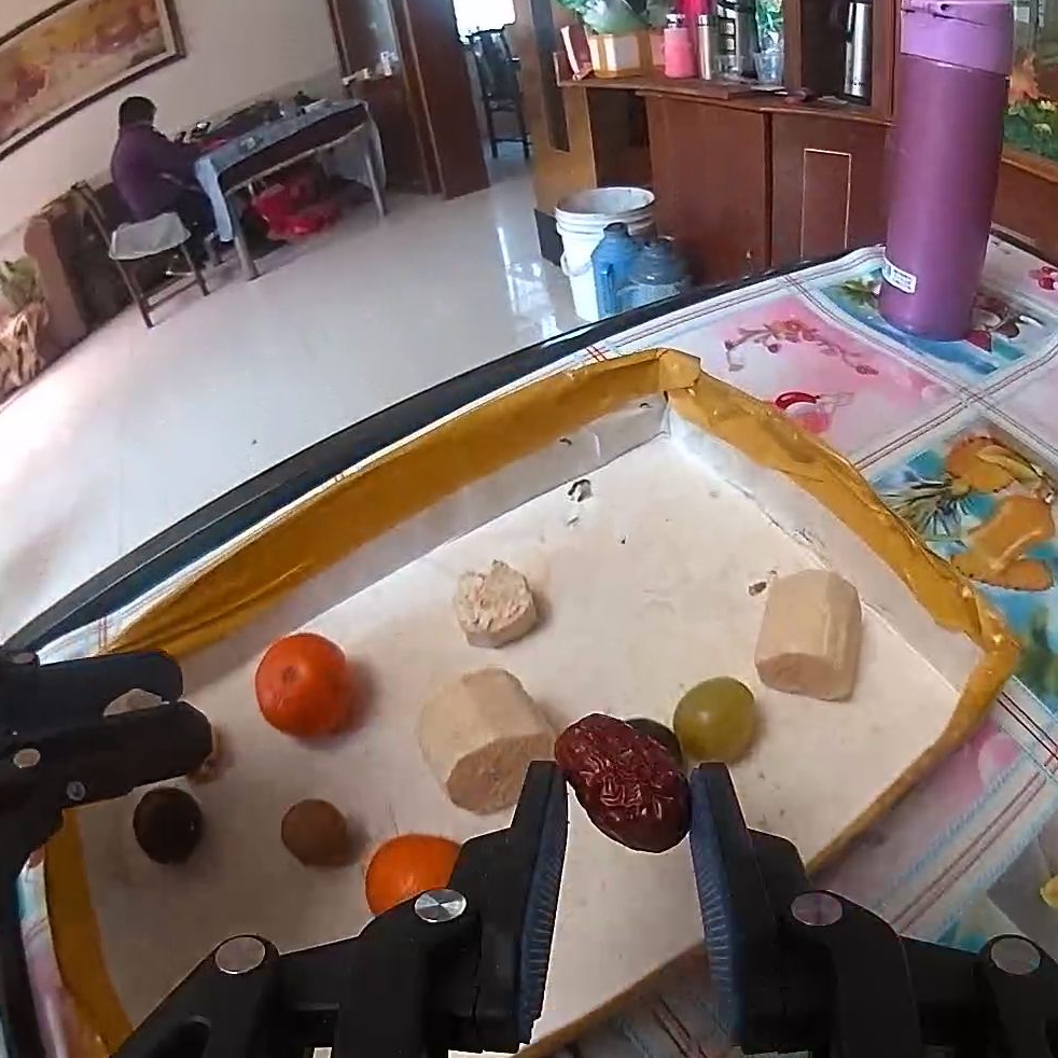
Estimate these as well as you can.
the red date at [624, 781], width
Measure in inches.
Just about 0.7 inches.
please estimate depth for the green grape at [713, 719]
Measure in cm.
Roughly 18.6 centimeters from the viewpoint.
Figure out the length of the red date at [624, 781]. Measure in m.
Best guess, 0.030 meters.
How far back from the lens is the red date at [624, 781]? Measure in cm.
It's 11.7 centimeters away.
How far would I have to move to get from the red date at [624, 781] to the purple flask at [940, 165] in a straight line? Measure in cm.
Approximately 35.5 centimeters.
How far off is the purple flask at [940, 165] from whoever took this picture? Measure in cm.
The camera is 26.8 centimeters from the purple flask at [940, 165].
